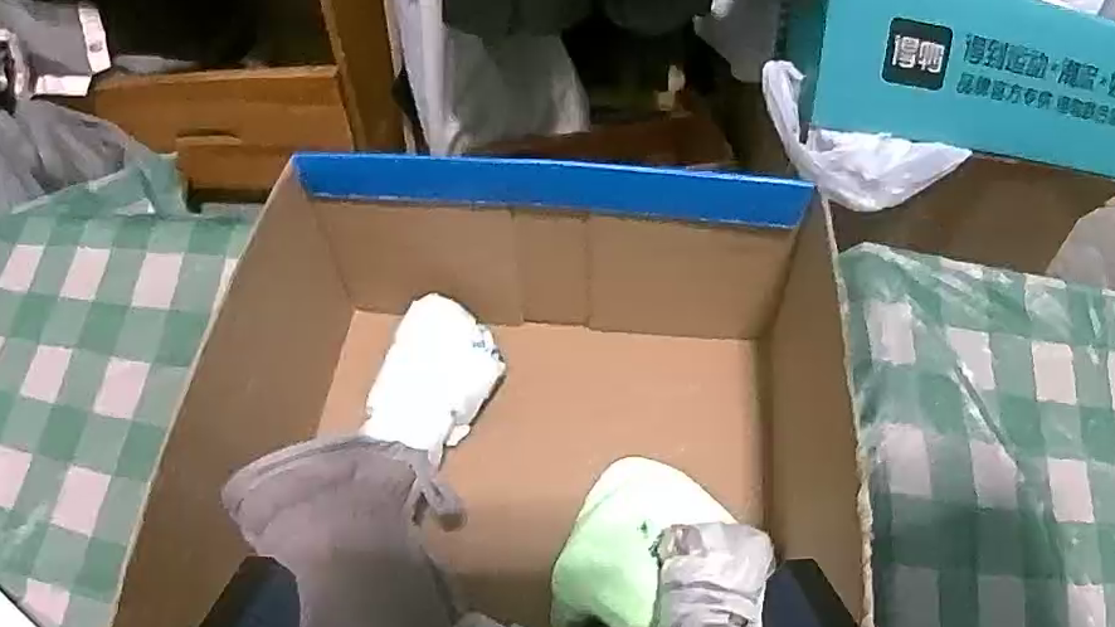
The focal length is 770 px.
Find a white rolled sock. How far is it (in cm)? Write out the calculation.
Location: (434, 372)
Opposite edges: (384, 357), (488, 401)
Apparent size = √((488 - 384)² + (401 - 357)²) = 113 px
Physical size ≈ 5.2 cm
Depth = focal length × physical size / apparent size = 770 × 5.2 / 113 = 35.4 cm
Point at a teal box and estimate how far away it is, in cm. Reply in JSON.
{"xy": [986, 82], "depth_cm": 48.9}
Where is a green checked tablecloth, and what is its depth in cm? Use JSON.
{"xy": [1099, 422], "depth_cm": 34.7}
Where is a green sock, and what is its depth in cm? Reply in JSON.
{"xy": [621, 542], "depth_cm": 30.9}
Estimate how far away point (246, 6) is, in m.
0.936
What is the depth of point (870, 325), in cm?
36.5
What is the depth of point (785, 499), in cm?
31.0
